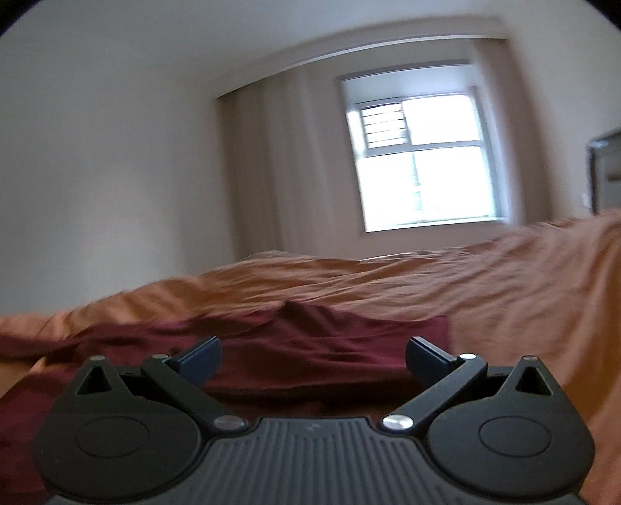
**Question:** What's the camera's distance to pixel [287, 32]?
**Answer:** ~2.064 meters

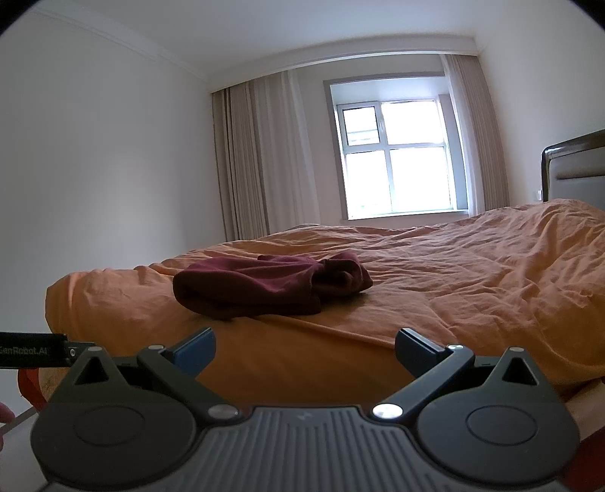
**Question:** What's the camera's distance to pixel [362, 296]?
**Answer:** ~0.403 meters

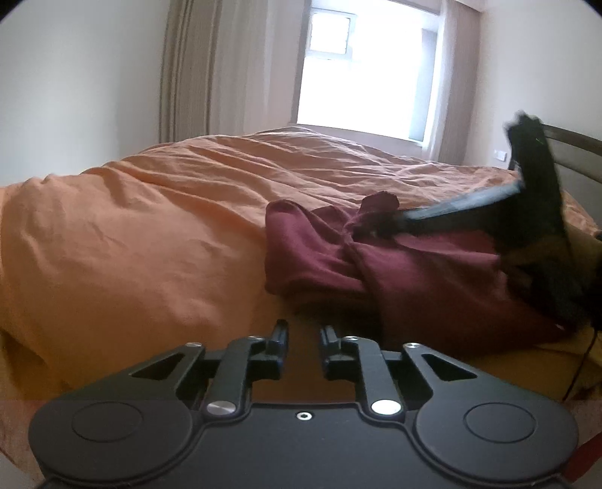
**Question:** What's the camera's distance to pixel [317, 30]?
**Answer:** ~2.520 meters

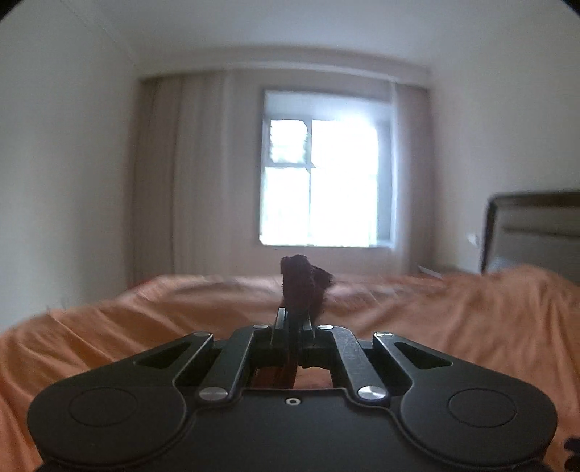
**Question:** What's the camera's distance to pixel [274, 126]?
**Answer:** ~2.837 meters

